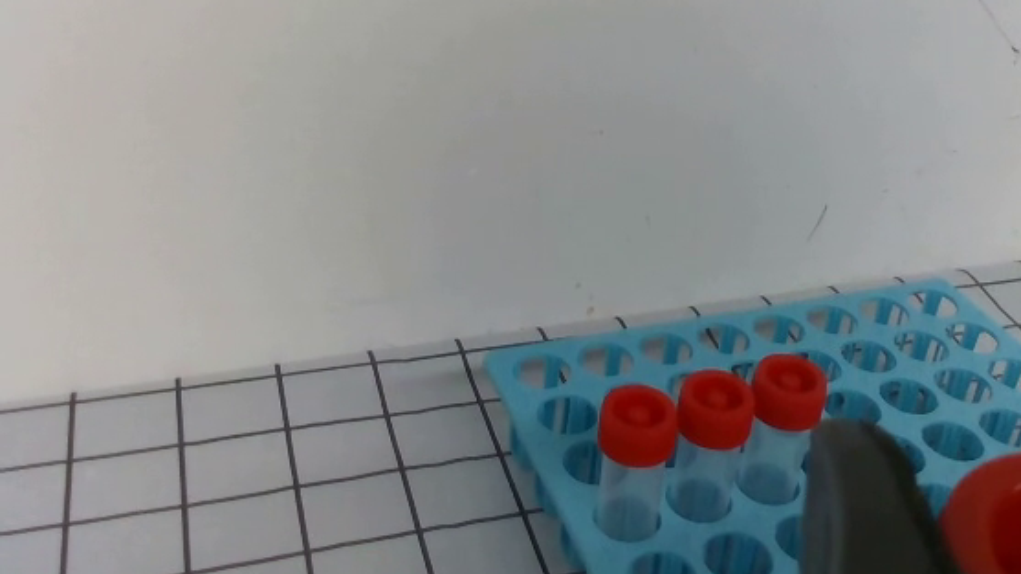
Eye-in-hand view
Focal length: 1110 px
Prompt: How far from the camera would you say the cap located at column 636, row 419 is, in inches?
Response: The cap located at column 636, row 419 sits about 17 inches away.

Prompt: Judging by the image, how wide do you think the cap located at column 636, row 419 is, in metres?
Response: Roughly 0.03 metres.

